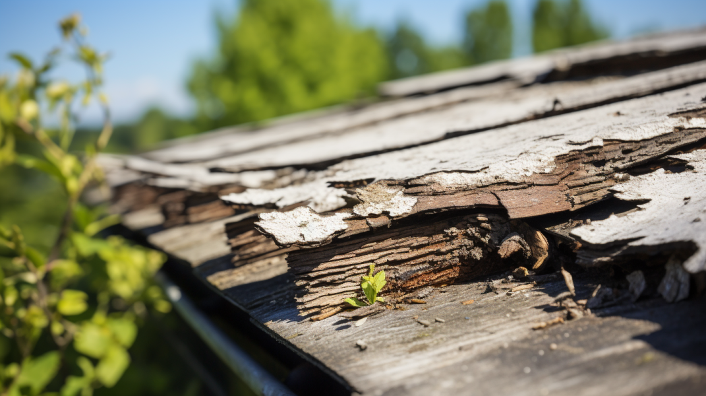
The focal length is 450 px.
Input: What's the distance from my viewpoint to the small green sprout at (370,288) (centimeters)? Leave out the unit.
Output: 35.2
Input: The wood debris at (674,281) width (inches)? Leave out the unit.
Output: 0.7
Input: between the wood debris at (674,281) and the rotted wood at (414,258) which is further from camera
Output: rotted wood
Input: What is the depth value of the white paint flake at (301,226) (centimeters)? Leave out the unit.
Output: 35.1
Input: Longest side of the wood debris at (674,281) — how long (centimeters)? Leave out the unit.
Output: 3.0
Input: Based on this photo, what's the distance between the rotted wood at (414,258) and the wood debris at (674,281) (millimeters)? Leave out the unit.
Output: 180
